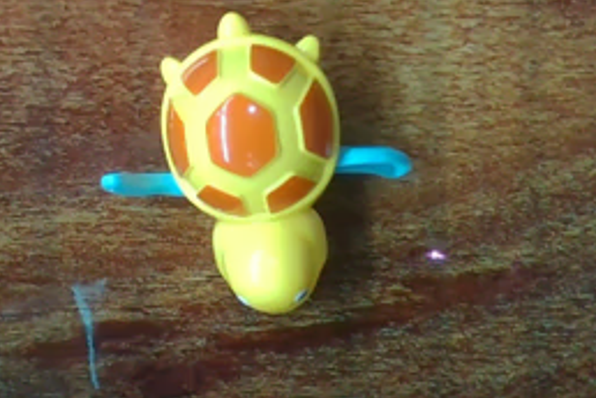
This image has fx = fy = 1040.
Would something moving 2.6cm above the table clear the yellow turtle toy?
no
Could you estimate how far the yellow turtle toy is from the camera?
37.0cm
